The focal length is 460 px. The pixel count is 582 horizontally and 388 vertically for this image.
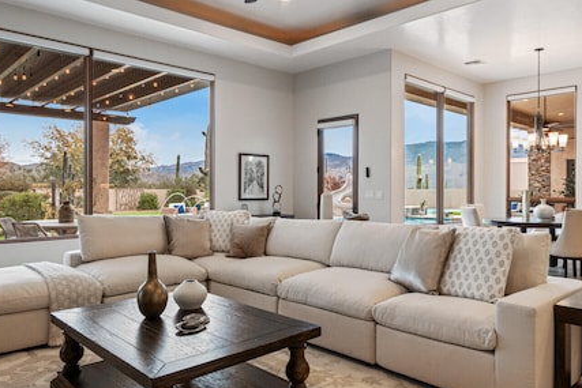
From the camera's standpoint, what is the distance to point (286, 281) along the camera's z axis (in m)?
3.76

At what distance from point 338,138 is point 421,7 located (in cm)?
246

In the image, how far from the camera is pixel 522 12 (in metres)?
4.88

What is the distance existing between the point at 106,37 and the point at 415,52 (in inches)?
161

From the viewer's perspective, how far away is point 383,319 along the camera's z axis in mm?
2978

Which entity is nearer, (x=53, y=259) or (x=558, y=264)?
(x=53, y=259)

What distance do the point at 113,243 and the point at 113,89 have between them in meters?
2.41

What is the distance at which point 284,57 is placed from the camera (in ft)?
22.2

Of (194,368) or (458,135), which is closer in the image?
(194,368)

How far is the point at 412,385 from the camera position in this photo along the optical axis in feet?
9.27

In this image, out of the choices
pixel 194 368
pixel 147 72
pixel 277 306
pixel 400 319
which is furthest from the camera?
pixel 147 72

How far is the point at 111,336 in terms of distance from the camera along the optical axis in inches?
95.0

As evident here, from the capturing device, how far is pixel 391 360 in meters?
2.95

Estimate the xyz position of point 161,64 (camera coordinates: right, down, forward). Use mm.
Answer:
(-1725, -1734, 6187)

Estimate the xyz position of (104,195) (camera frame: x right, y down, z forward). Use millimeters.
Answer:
(-2317, 13, 5832)

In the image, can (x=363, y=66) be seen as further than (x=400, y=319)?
Yes

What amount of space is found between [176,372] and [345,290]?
1602 mm

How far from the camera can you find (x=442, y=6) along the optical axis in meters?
4.91

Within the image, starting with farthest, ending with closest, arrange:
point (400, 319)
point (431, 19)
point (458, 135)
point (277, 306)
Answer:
point (458, 135)
point (431, 19)
point (277, 306)
point (400, 319)

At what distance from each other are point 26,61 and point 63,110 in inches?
25.1

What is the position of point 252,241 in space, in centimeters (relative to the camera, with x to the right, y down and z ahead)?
(-39, 48, 474)

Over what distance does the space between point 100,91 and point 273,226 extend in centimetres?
286

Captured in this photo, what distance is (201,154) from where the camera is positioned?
6.74 m
